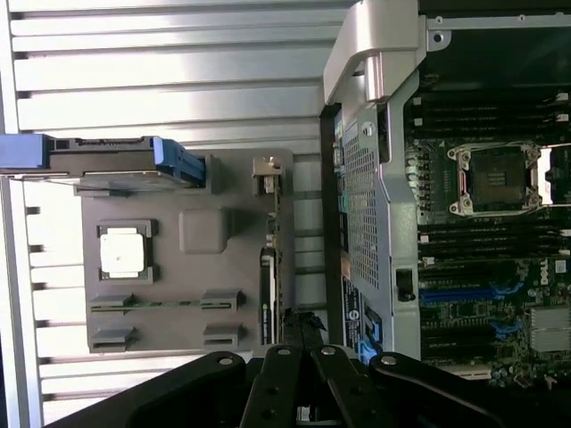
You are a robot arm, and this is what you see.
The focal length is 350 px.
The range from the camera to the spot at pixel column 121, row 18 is 0.361 metres.
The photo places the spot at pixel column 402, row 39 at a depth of 0.202 metres.
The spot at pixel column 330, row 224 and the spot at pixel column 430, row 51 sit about 0.187 metres from each other.
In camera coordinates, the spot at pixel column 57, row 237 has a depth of 0.365 metres.
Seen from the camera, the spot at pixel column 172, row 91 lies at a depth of 0.364 metres.
